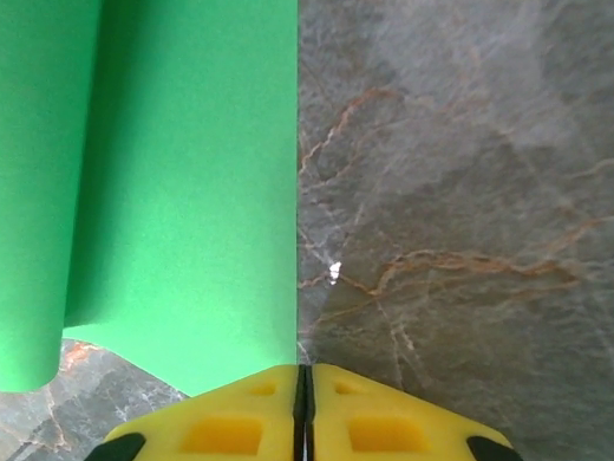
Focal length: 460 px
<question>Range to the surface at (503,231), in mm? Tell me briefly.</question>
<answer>Along the camera's viewing axis, the surface at (503,231) is 64 mm out.</answer>
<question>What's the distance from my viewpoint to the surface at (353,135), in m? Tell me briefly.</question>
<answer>The distance from the camera to the surface at (353,135) is 0.071 m.</answer>
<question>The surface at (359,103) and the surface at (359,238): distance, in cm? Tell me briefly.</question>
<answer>The distance from the surface at (359,103) to the surface at (359,238) is 2.2 cm.</answer>
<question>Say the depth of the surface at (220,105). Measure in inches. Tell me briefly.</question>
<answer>The estimated depth of the surface at (220,105) from the camera is 3.3 in.</answer>
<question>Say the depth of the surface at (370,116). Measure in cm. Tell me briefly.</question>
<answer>From the viewpoint of this photo, the surface at (370,116) is 6.8 cm away.</answer>
